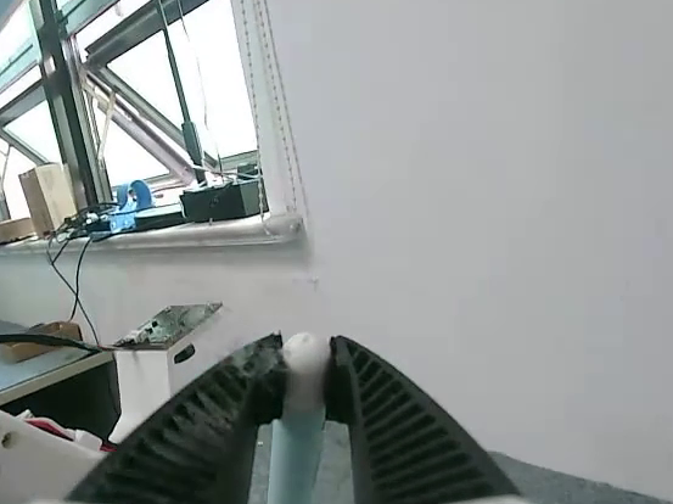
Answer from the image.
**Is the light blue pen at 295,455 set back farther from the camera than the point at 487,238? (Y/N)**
N

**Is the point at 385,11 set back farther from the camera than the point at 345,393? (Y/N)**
Y

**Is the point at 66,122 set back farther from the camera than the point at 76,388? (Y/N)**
Y

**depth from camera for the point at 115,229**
1178 mm

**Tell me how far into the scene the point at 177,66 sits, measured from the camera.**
1143 mm

